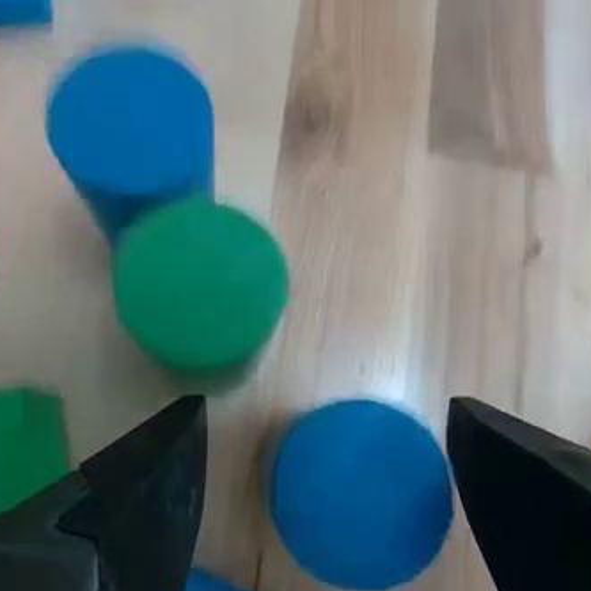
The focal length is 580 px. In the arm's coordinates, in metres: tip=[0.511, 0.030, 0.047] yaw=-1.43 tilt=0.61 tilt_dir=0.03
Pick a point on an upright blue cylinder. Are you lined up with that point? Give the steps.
Upright blue cylinder: at (364, 494)
Going straight down, the gripper lands at: (341, 419)
Gap right in the picture ≈ 0.000 m
Gap up in the picture ≈ -0.013 m
Picture right, in the arm's axes = (cos(yaw), sin(yaw)) = (cos(-1.43), sin(-1.43)) = (0.140, -0.990)
Picture up, in the arm's axes = (-sin(yaw), cos(yaw)) = (0.990, 0.140)
Move = gap right * picture right + gap up * picture up = 0.000 * (0.140, -0.990) + (-0.013) * (0.990, 0.140) = (-0.013, -0.002) m
Target = tip + move = (0.511, 0.030) + (-0.013, -0.002) = (0.498, 0.028) m
Length of the move = sqrt((-0.013)^2 + (-0.002)^2) = 0.013 m
Lined up (within 0.02 m)? 0.013 < 0.02, so yes
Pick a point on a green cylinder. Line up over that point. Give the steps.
Green cylinder: at (203, 286)
Going straight down, the gripper lands at: (341, 419)
Gap right in the picture ≈ -0.026 m
Gap up in the picture ≈ 0.022 m
Picture right, in the arm's axes = (cos(yaw), sin(yaw)) = (cos(-1.43), sin(-1.43)) = (0.140, -0.990)
Picture up, in the arm's axes = (-sin(yaw), cos(yaw)) = (0.990, 0.140)
Move = gap right * picture right + gap up * picture up = -0.026 * (0.140, -0.990) + 0.022 * (0.990, 0.140) = (0.018, 0.029) m
Target = tip + move = (0.511, 0.030) + (0.018, 0.029) = (0.529, 0.059) m
Length of the move = sqrt(0.018^2 + 0.029^2) = 0.034 m
Lined up before moving (within 0.02 m)? 0.034 >= 0.02, so no
